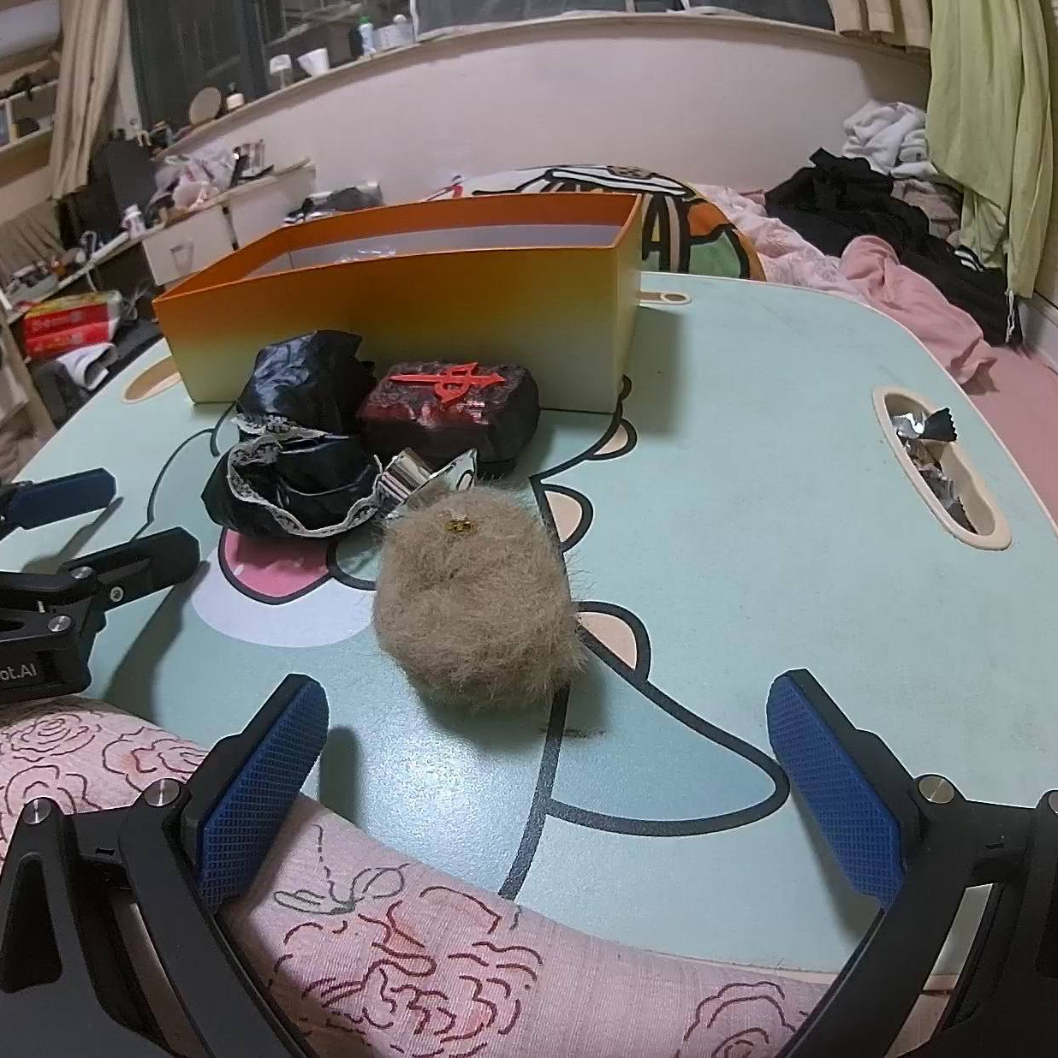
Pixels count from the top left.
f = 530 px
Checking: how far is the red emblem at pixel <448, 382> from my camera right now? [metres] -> 0.173 metres
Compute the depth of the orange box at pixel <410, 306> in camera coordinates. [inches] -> 7.0 inches
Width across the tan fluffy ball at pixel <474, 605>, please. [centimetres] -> 4.2 centimetres
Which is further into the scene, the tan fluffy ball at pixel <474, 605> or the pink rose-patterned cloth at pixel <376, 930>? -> the tan fluffy ball
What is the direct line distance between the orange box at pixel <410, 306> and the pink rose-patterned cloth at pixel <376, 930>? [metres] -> 0.187 metres
